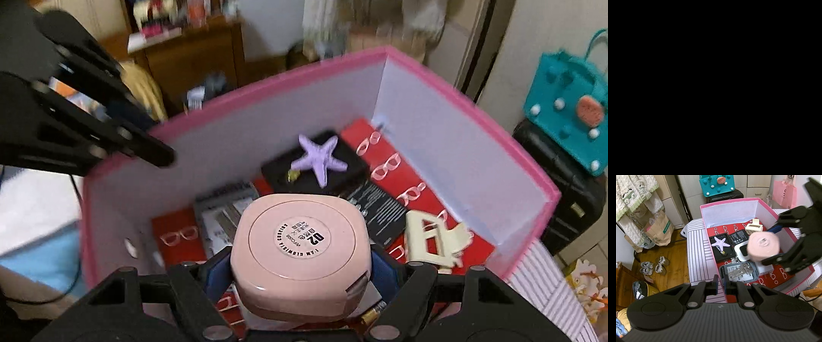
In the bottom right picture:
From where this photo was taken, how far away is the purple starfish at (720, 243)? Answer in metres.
0.279 metres.
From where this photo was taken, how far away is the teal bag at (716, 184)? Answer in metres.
0.665 metres.
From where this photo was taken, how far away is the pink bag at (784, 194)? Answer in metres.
0.645 metres.
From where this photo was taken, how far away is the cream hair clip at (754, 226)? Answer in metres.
0.291 metres.
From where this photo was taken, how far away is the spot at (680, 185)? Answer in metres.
0.720 metres.
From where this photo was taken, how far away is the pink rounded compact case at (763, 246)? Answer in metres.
0.197 metres.
